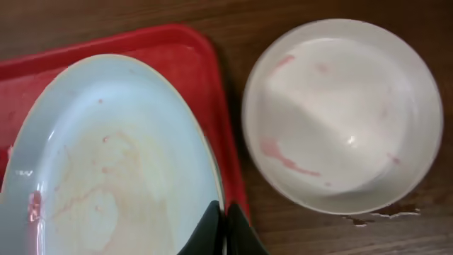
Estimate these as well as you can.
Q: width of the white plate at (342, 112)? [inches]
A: ~7.4 in.
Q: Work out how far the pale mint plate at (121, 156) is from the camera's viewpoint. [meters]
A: ~0.129 m.
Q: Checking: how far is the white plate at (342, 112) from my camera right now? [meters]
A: ~0.232 m.
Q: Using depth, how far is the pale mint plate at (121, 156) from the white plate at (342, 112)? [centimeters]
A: ~20.8 cm.
